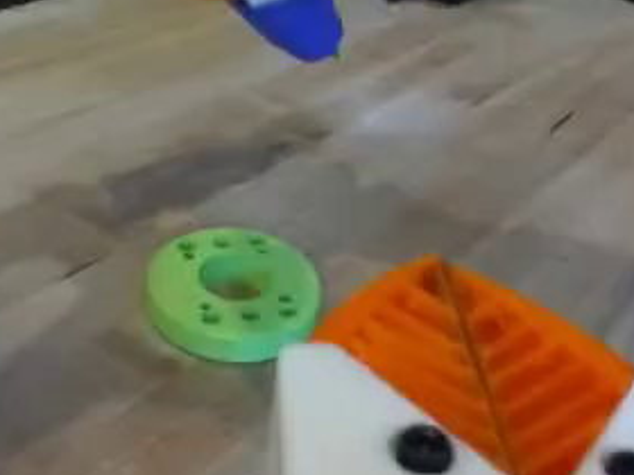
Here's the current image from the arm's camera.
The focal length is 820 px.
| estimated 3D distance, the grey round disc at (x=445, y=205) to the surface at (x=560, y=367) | grey round disc not found |
| sensor-to-lime-green disc distance | 16.6 inches |
